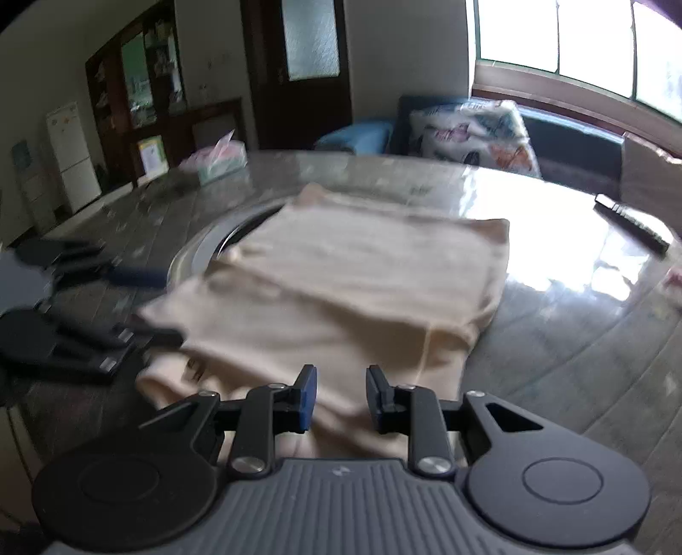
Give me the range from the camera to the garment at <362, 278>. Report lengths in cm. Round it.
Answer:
29 cm
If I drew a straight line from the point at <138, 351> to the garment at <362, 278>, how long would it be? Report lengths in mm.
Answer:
215 mm
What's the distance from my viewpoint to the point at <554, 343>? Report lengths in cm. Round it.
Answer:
21 cm
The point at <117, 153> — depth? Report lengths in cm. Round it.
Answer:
334 cm
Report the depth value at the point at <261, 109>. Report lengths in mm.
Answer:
2238 mm
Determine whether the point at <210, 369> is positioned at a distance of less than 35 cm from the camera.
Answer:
yes
